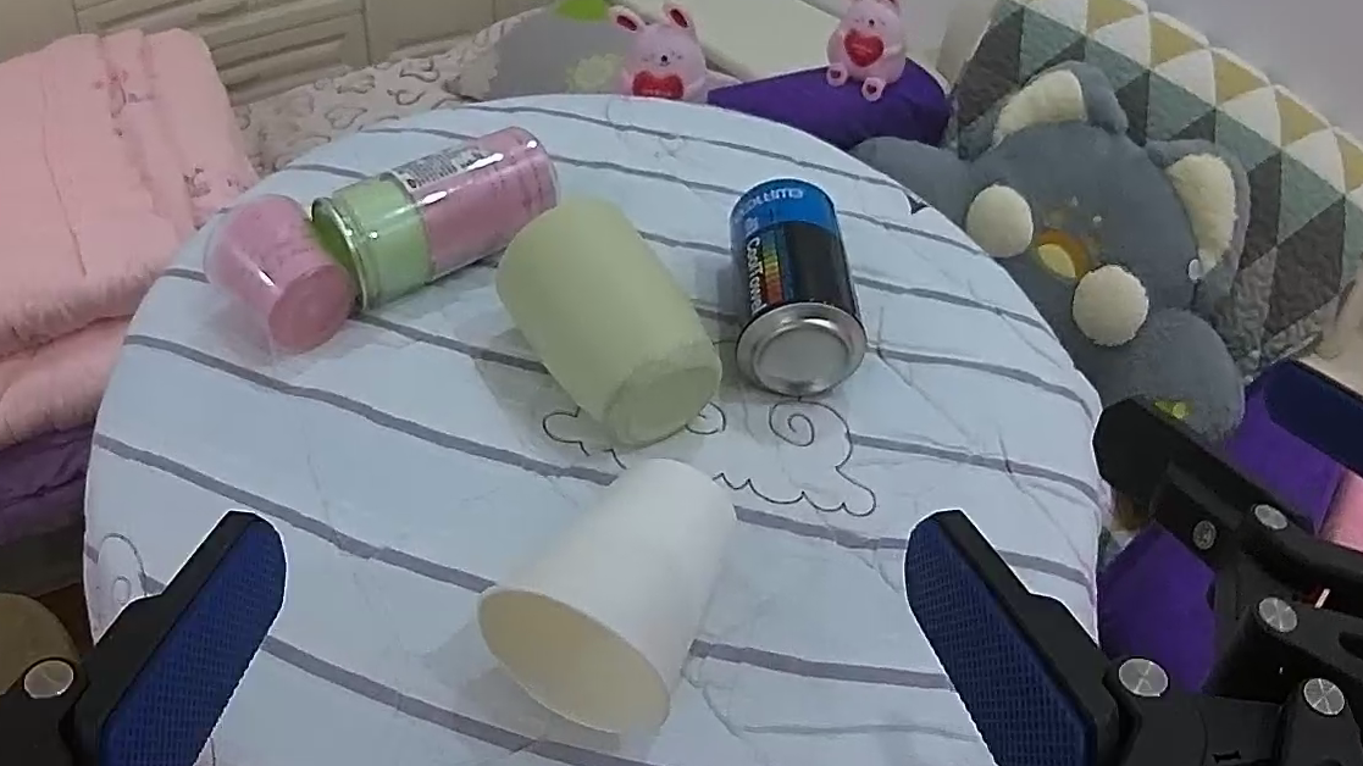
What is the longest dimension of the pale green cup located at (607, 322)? 0.119 meters.
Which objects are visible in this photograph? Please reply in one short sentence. The view includes cups, a can, a clear cylindrical container, a round striped table, a grey plush toy, pink rabbit figures and folded pink bedding.
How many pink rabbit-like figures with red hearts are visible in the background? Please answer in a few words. Two figures.
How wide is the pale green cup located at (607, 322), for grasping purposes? 0.071 meters.
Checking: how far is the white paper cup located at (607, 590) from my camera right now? 0.216 meters.
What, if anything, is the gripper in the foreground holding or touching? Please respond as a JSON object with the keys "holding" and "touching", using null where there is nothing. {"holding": null, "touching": null}
